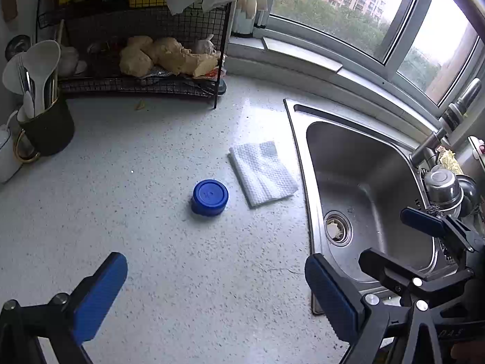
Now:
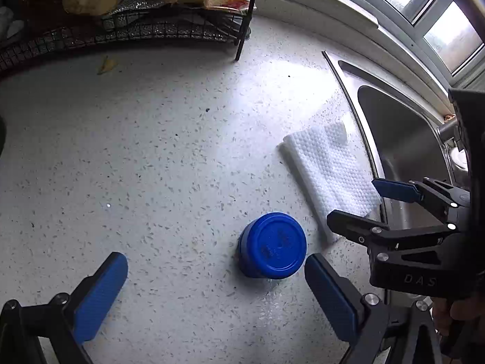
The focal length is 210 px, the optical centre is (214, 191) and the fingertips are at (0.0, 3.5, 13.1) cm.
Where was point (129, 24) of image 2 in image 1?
[154, 83]
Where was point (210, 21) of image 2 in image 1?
[197, 84]
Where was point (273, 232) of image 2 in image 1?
[208, 187]
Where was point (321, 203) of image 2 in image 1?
[247, 184]
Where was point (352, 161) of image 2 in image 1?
[279, 164]
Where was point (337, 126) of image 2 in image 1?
[269, 143]
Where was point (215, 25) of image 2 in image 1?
[200, 87]
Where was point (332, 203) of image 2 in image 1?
[256, 186]
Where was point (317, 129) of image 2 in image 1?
[251, 144]
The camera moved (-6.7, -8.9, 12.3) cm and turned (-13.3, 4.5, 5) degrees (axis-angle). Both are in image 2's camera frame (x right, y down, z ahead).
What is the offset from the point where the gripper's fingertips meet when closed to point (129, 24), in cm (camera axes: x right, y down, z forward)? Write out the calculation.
Match in image 1: (154, 83)
Lens distortion: too large to triangulate
Depth: about 13.9 cm
Right of the camera: about -8.0 cm
Down from the camera: about -15.7 cm
From the fingertips = (right, down, depth) - fingertips = (-8.0, -15.7, 13.9) - (0.0, 3.5, 13.1) = (-8.0, -19.2, 0.8) cm
Between the fingers? no
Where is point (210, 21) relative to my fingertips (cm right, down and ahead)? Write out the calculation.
Match in image 1: (197, 84)
Lens distortion: too large to triangulate
Depth: about 15.1 cm
Right of the camera: about -0.4 cm
Down from the camera: about -16.0 cm
From the fingertips = (right, down, depth) - fingertips = (-0.4, -16.0, 15.1) - (0.0, 3.5, 13.1) = (-0.4, -19.5, 2.0) cm
Between the fingers? no
